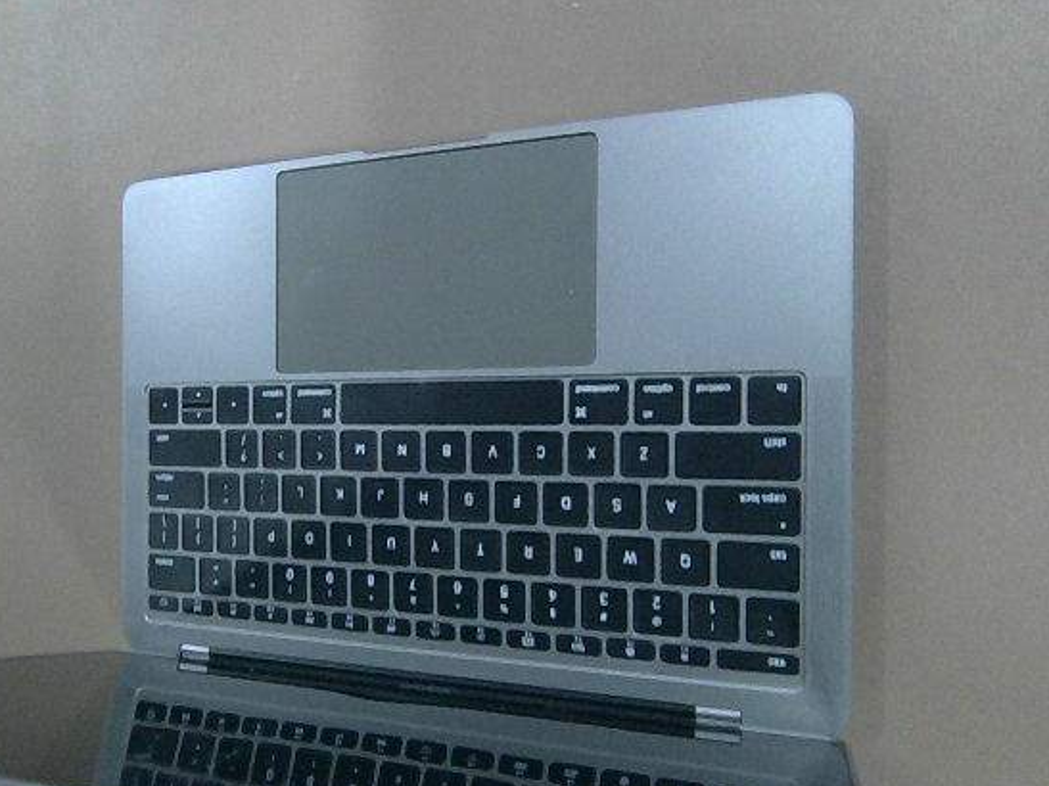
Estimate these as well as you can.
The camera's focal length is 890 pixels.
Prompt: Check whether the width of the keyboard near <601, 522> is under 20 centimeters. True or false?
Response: true

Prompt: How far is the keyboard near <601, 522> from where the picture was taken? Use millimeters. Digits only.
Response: 320

